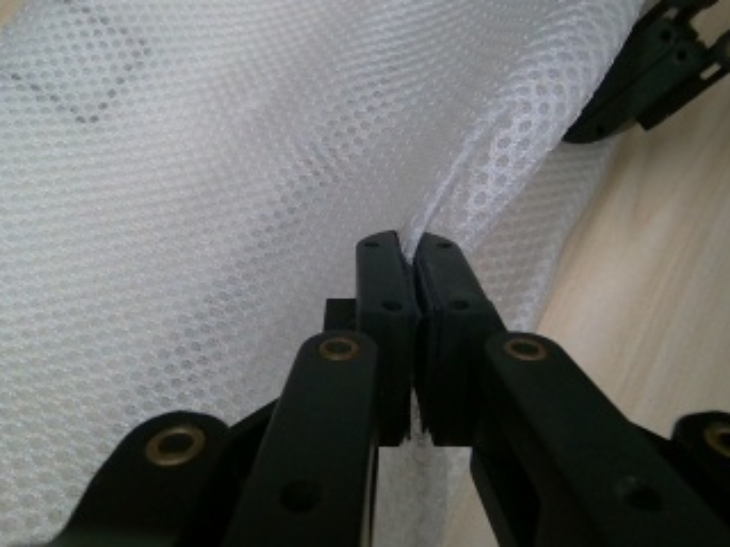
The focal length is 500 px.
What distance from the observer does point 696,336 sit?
15.3 centimetres

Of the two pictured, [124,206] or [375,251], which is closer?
[375,251]

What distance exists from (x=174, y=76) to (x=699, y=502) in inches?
7.01

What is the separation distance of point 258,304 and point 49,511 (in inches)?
2.49

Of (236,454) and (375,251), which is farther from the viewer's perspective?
(375,251)

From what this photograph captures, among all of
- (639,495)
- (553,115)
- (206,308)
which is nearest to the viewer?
(639,495)

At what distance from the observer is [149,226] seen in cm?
14.3

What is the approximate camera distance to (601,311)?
0.154m

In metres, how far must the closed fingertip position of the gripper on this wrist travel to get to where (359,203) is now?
0.037

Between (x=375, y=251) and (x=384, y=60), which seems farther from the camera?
(x=384, y=60)

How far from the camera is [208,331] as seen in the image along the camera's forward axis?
0.416 ft

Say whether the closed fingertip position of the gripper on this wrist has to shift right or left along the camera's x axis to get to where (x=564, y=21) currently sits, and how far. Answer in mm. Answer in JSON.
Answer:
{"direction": "right", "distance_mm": 30}

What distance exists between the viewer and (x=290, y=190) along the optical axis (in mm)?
149

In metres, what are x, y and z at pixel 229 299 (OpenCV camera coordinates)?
(-0.036, 0.007, 0.131)

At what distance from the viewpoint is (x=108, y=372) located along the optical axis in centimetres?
12.1

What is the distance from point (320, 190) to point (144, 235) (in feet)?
0.170

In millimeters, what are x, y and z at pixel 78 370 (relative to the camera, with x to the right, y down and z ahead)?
(-70, 24, 121)

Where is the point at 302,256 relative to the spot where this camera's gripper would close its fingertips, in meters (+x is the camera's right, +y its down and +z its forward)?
(-0.028, -0.007, 0.026)

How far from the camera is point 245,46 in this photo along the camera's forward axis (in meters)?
0.170

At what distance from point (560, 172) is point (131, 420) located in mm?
143

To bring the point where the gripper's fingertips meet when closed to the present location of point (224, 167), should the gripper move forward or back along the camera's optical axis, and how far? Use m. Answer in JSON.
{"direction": "forward", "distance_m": 0.043}

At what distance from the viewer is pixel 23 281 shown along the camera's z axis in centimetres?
13.6

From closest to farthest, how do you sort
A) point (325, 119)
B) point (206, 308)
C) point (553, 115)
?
1. point (553, 115)
2. point (206, 308)
3. point (325, 119)

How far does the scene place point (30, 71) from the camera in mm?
162

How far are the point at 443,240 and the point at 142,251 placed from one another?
8.6cm

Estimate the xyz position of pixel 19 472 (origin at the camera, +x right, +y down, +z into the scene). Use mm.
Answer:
(-74, 43, 106)

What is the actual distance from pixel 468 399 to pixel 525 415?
2.1 centimetres
